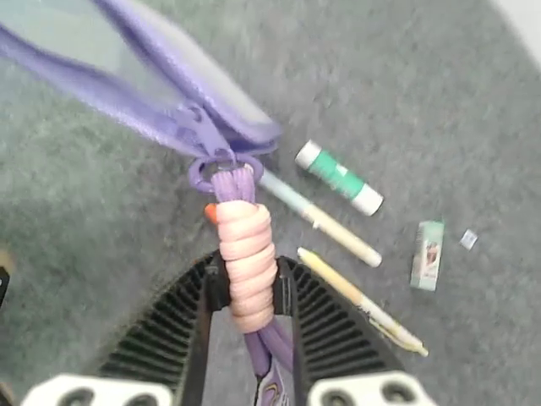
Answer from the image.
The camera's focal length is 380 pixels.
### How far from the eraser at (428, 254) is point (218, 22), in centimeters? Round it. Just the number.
28

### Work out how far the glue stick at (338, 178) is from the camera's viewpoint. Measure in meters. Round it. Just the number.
0.34

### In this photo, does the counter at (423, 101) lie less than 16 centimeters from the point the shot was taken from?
no

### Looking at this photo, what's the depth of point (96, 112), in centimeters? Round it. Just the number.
32

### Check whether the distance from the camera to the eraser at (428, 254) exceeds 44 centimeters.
no

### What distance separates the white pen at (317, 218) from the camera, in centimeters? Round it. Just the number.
33

